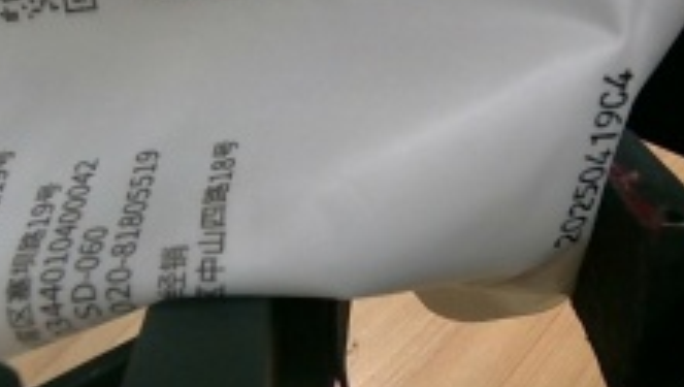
Operator: The spot at pixel 122,7 is how far from the camera in metres?
Robot: 0.072 m
Operator: The spot at pixel 506,339 is how far from the camera in metres?
Robot: 0.245 m
Operator: The spot at pixel 648,264 is how far from the camera in metres?
Robot: 0.070 m
Operator: The spot at pixel 295,277 is how far from the camera in metres?
Robot: 0.068 m
Operator: The spot at pixel 242,323 is how far from the camera in metres?
Robot: 0.065 m
